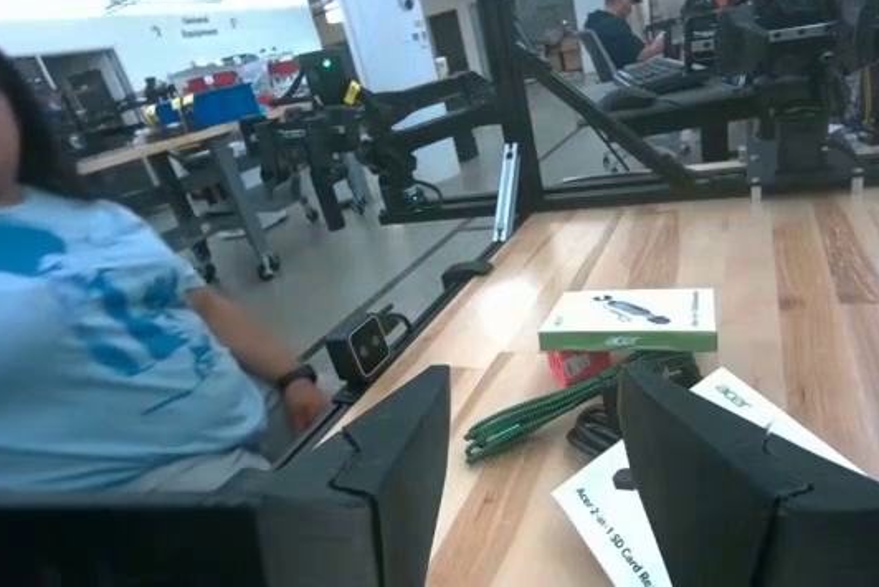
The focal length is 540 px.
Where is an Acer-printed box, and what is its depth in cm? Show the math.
Position in the image: (618, 319)
Endpoints: (546, 319), (716, 319)
Size in the image = 716 - 546 = 170 px
Real size ≈ 11.7 cm
Depth = focal length × real size / size in the image = 540 × 11.7 / 170 = 37.2 cm
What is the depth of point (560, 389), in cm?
37.6
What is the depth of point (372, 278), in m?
2.754
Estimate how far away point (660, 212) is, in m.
0.702
